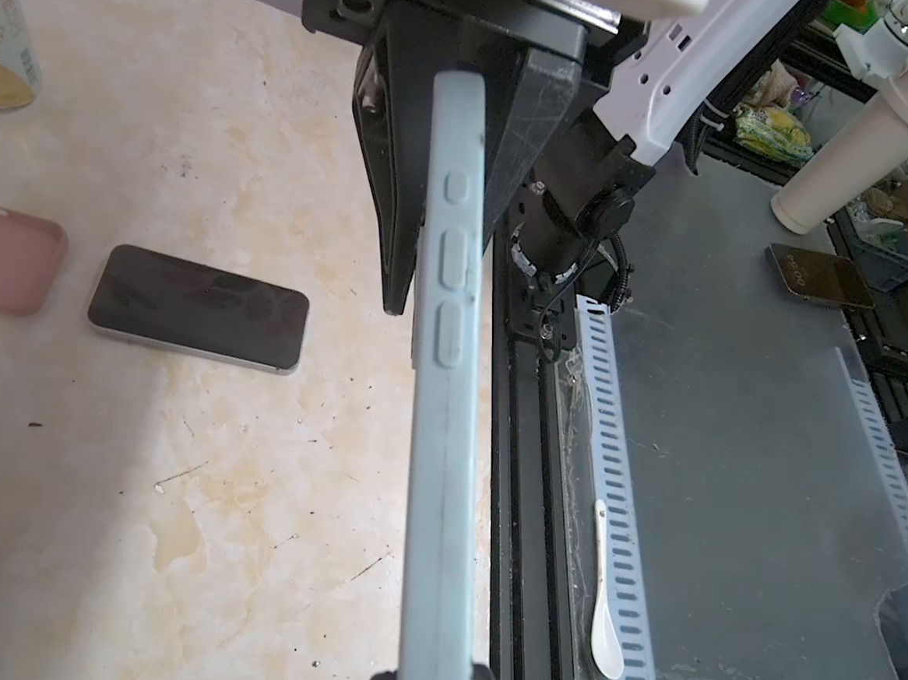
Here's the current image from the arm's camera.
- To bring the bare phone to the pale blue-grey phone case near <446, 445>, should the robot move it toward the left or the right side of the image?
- right
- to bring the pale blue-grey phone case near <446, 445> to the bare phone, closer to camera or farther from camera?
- farther
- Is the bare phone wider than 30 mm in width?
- yes
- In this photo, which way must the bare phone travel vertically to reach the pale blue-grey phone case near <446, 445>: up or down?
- down
